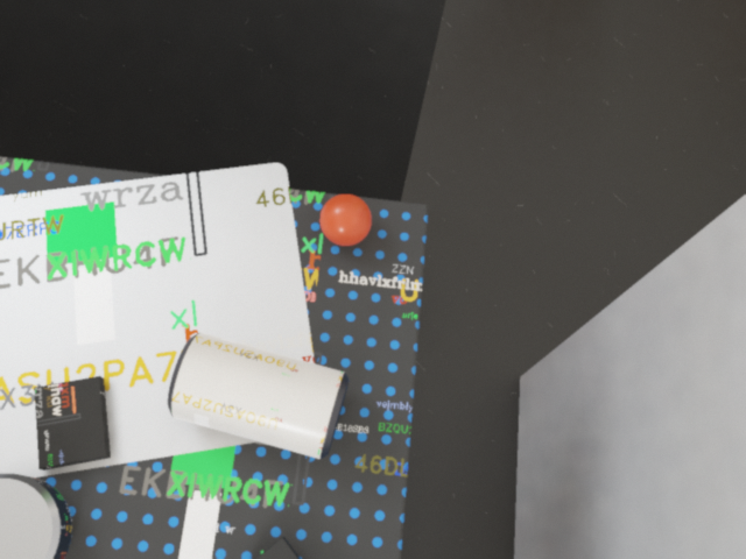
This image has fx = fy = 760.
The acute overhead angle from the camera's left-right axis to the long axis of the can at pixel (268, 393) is 15 degrees.
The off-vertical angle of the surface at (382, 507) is 90 degrees.
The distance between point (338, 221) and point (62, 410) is 257 mm.
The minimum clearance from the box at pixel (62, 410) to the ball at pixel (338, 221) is 209 mm.
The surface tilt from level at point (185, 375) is 10 degrees.
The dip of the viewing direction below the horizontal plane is 71 degrees.
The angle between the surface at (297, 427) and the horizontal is 36 degrees.
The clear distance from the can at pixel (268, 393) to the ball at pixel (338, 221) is 106 mm.
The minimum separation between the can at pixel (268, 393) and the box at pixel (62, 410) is 55 mm.
